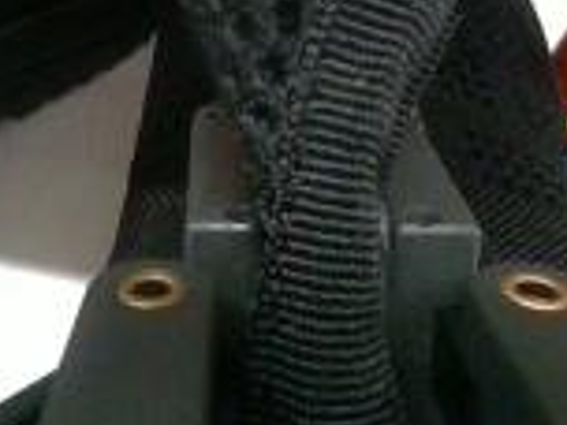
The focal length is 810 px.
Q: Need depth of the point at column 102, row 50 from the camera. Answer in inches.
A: Seen from the camera, the point at column 102, row 50 lies at a depth of 9 in.
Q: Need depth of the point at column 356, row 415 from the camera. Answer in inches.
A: Measured from the camera, the point at column 356, row 415 is 3 in away.
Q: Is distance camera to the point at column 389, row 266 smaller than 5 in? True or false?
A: true
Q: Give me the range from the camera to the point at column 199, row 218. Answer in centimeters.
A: From where the picture was taken, the point at column 199, row 218 is about 8 cm away.
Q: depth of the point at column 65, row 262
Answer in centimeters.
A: Along the camera's viewing axis, the point at column 65, row 262 is 18 cm out.
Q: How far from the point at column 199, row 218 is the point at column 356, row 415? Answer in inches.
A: The actual distance between the point at column 356, row 415 and the point at column 199, row 218 is close to 1 in.
